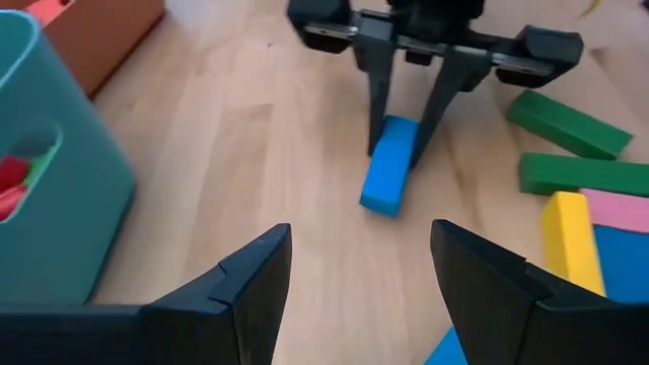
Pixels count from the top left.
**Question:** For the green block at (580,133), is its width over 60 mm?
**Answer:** No

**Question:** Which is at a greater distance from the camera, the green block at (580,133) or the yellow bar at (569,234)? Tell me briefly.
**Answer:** Farther: the green block

